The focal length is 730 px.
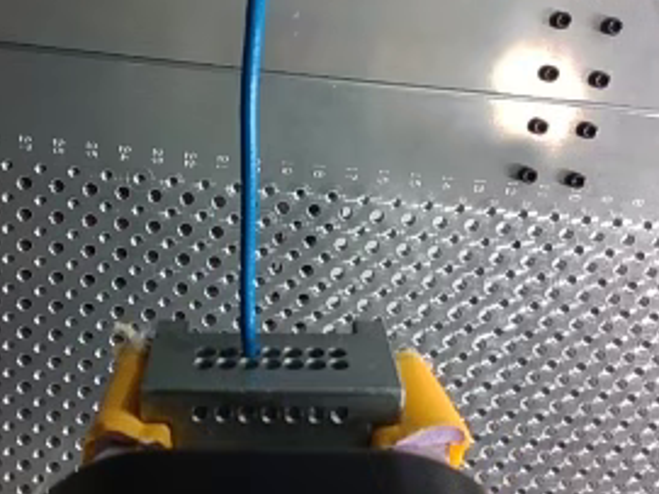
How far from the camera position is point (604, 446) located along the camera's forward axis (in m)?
0.528

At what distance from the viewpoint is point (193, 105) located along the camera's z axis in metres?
0.434

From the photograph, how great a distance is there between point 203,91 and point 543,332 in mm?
270

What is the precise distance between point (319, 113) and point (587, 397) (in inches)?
10.51

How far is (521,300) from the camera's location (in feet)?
1.608

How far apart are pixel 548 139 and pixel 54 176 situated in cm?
30.2

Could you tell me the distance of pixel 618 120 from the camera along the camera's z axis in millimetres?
461

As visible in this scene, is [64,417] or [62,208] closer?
[62,208]

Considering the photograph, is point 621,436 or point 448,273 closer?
point 448,273

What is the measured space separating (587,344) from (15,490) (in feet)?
1.327

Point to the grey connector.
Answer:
[268, 371]

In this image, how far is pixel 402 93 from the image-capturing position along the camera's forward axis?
1.456ft

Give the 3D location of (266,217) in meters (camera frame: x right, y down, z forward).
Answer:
(-0.040, -0.018, 0.461)

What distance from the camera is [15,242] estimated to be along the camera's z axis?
17.55 inches

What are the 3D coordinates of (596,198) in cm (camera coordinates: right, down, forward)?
(16.5, -3.0, 47.4)

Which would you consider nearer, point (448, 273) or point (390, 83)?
point (390, 83)

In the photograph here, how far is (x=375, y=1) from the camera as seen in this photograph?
0.427 meters

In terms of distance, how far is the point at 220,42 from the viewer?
0.425m
